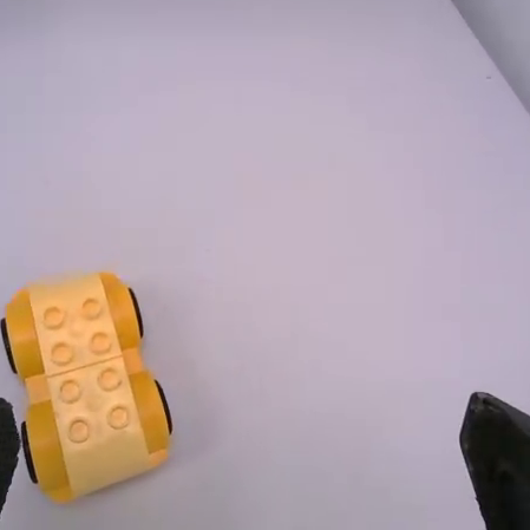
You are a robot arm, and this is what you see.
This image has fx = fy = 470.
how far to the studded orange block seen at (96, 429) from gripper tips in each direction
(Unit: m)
Left 0.056 metres; down 0.071 metres; forward 0.064 metres
